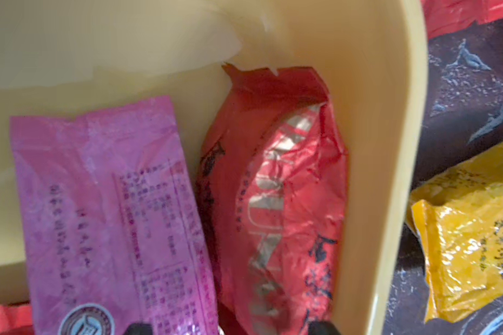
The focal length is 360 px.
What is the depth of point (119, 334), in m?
0.109
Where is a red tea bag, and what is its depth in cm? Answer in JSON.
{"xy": [271, 174], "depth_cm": 10.9}
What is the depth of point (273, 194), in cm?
11.1
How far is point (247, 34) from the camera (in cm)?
14.5
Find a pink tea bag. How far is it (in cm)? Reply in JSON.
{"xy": [119, 266], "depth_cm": 11.3}
